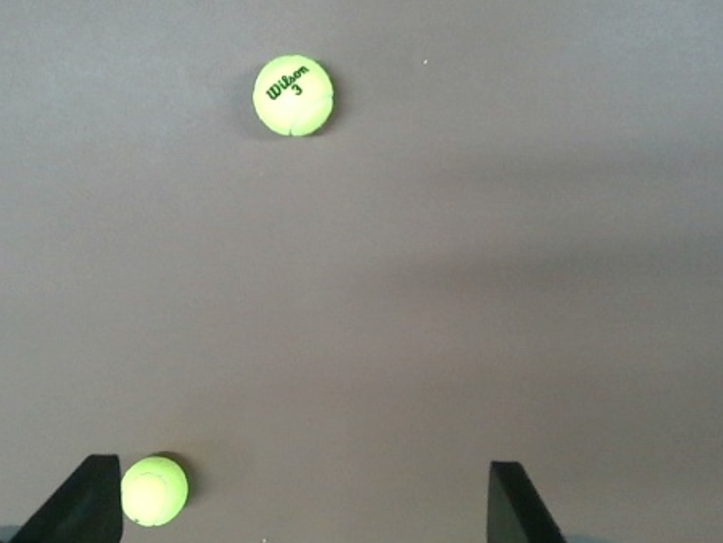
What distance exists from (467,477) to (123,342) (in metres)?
0.390

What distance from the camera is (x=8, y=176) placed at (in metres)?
0.586

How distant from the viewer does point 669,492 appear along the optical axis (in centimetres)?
68.6

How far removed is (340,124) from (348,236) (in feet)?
0.348

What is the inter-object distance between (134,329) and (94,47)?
0.896 ft

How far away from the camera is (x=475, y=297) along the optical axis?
62.5 cm

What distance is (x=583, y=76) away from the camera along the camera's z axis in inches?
22.59

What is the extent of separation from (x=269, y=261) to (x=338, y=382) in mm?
145

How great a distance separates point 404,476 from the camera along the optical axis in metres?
0.675

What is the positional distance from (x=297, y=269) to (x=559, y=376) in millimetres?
291

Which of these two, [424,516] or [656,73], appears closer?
[656,73]

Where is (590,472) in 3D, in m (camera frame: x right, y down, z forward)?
(0.245, 0.216, 0.678)

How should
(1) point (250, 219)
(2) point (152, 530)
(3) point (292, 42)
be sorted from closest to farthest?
1. (3) point (292, 42)
2. (1) point (250, 219)
3. (2) point (152, 530)

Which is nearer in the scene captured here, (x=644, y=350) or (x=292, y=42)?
(x=292, y=42)

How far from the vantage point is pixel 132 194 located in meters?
0.593

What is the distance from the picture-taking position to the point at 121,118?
57.5 cm

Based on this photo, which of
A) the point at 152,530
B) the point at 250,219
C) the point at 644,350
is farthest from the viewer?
the point at 152,530

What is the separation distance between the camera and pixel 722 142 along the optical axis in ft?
1.943

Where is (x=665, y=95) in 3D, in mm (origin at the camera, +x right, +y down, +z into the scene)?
(282, -163, 580)

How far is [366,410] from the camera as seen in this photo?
0.655 m

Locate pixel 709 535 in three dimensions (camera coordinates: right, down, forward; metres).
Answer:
(0.384, 0.292, 0.700)

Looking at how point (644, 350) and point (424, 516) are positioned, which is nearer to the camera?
point (644, 350)

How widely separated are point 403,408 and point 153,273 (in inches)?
11.40
